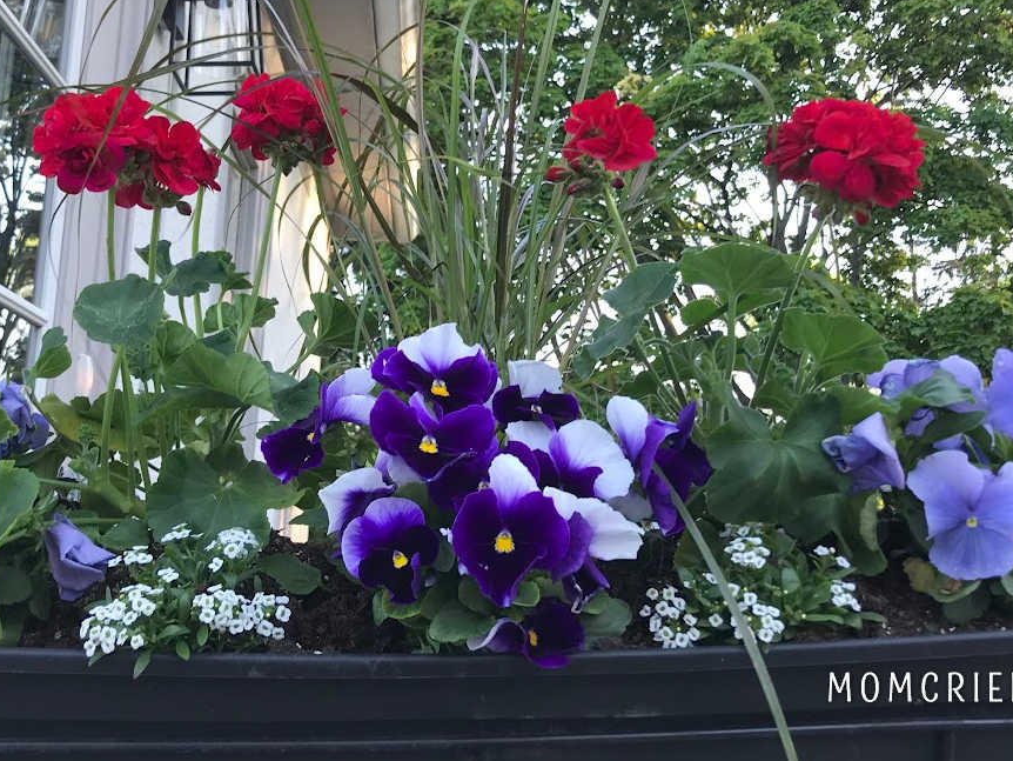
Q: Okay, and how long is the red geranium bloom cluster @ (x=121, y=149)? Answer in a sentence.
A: Tip to tip, the red geranium bloom cluster @ (x=121, y=149) measures about 131 mm.
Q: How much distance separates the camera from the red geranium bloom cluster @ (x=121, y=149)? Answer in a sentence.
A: The depth of the red geranium bloom cluster @ (x=121, y=149) is 985 mm.
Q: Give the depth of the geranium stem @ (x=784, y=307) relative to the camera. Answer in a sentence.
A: The distance from the camera to the geranium stem @ (x=784, y=307) comes out to 938 mm.
